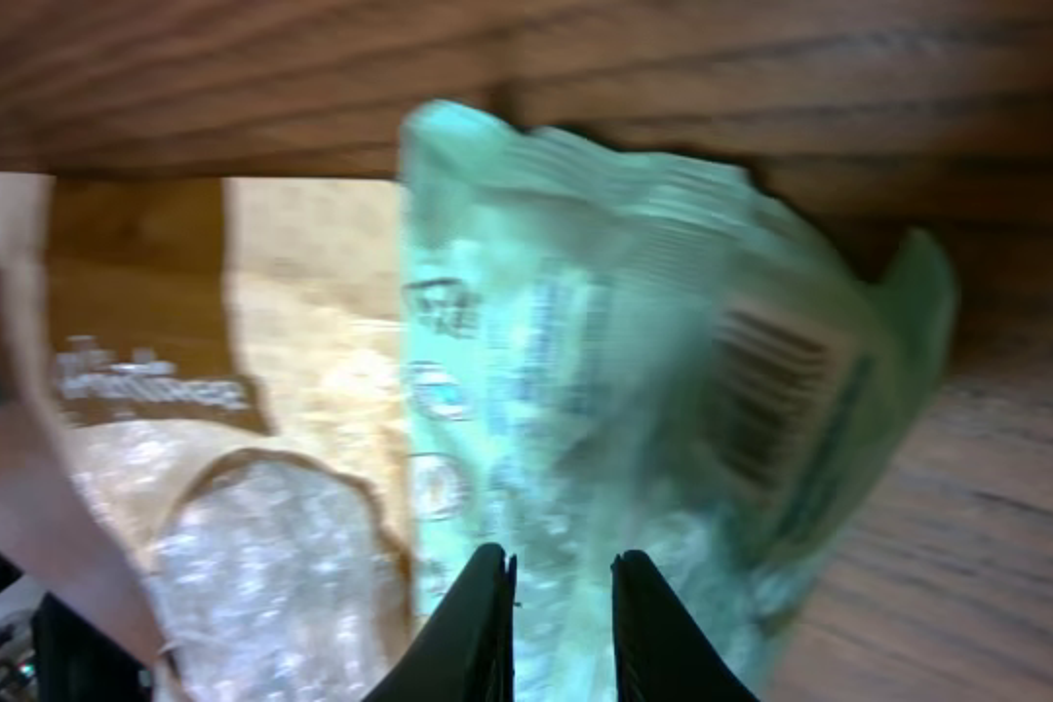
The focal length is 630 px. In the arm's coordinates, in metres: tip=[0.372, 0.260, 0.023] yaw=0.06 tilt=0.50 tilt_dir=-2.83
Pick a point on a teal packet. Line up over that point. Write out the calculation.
Teal packet: at (671, 383)
Going straight down, the gripper lands at: (618, 521)
Gap right in the picture ≈ 0.006 m
Gap up in the picture ≈ 0.027 m
Picture right, in the arm's axes = (cos(yaw), sin(yaw)) = (cos(0.06), sin(0.06)) = (0.998, 0.060)
Picture up, in the arm's axes = (-sin(yaw), cos(yaw)) = (-0.060, 0.998)
Move = gap right · picture right + gap up · picture up = 0.006 · (0.998, 0.060) + 0.027 · (-0.060, 0.998) = (0.004, 0.027) m
New position = tip + move = (0.372, 0.260) + (0.004, 0.027) = (0.376, 0.287) m
Length of the move = √(0.004² + 0.027²) = 0.027 m
Lined up to begin with (within 0.02 m)? 0.027 ≥ 0.02, so no
